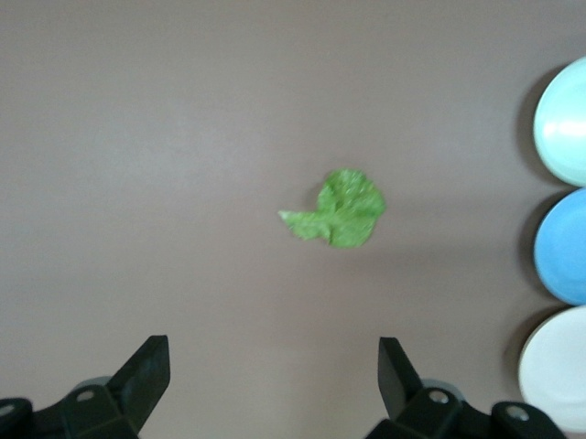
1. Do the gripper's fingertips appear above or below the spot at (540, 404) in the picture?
above
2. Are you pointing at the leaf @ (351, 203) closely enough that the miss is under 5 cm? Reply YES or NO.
NO
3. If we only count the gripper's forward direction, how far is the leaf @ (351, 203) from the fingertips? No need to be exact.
42 cm
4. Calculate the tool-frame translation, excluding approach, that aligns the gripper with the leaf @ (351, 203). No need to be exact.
right by 10 cm, up by 6 cm
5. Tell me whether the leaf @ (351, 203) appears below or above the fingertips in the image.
above
